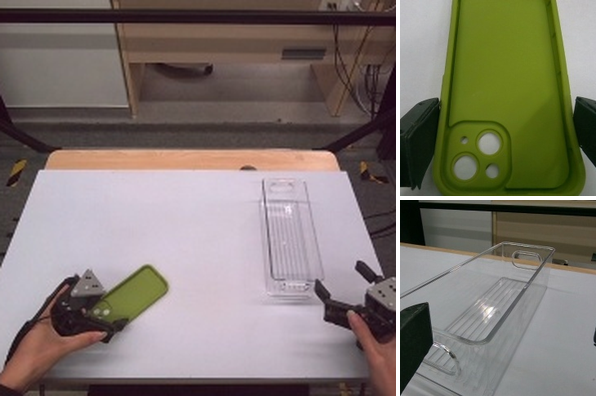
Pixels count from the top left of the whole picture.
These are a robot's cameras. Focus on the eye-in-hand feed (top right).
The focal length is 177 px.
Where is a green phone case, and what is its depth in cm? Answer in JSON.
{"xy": [506, 101], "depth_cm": 9.9}
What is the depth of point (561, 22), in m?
0.14
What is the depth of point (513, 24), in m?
0.12
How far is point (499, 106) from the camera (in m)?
0.10
